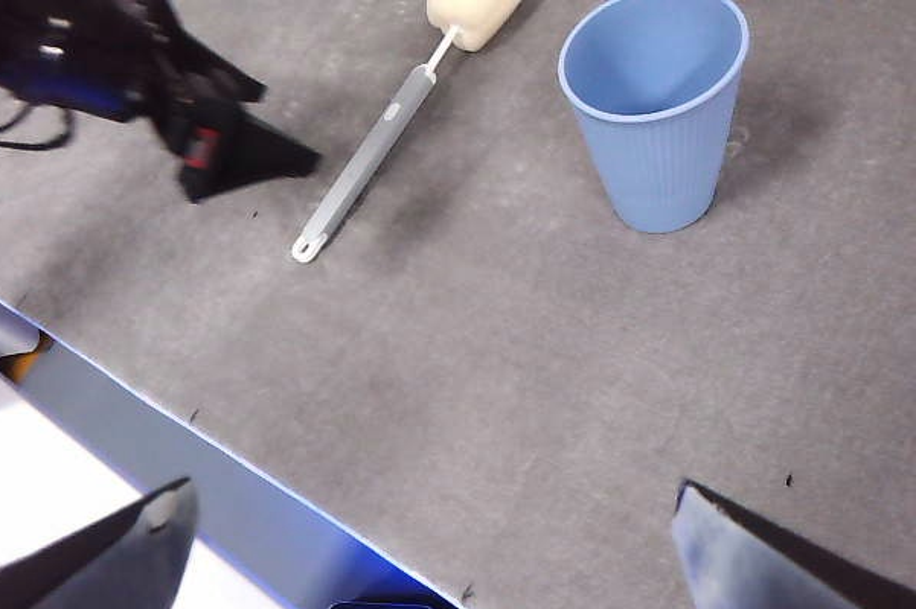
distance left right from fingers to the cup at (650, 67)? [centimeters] 10.5 cm right
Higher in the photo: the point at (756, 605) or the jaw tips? the jaw tips
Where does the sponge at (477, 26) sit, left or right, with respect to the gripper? right
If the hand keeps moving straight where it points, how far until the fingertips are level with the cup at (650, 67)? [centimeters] ~26.0 cm
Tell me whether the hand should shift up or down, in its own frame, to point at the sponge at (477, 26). up
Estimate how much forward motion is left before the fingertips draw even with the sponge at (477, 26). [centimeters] ~41.1 cm
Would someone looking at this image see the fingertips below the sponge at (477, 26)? yes
